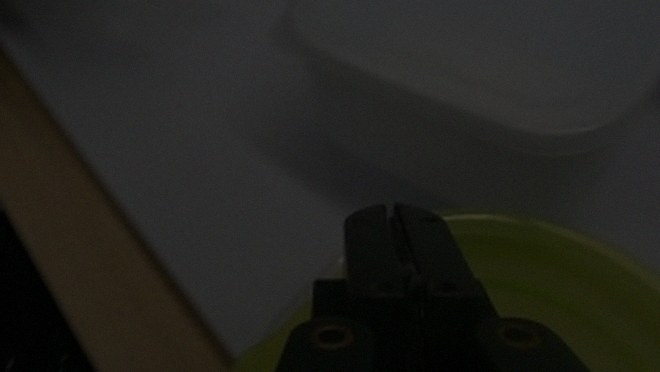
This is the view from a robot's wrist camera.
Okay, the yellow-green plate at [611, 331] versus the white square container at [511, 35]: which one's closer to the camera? yellow-green plate
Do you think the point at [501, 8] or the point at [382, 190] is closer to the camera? point at [501, 8]
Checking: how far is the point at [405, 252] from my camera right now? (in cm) 9.5
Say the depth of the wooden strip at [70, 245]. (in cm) 25.0
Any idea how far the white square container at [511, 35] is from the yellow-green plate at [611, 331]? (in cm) 9.7
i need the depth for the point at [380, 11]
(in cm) 19.0
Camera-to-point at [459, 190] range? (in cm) 20.5
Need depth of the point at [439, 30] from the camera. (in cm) 18.2
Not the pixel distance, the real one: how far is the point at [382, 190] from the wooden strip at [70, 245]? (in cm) 14.7
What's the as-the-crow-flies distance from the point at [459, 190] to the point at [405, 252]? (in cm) 11.6
